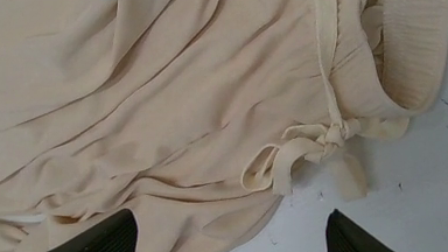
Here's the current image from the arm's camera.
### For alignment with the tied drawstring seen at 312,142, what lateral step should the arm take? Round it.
right by 0.04 m

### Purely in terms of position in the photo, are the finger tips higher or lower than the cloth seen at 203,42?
lower

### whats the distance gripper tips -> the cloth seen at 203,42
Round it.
0.17 m

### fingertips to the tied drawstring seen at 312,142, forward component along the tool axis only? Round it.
0.09 m

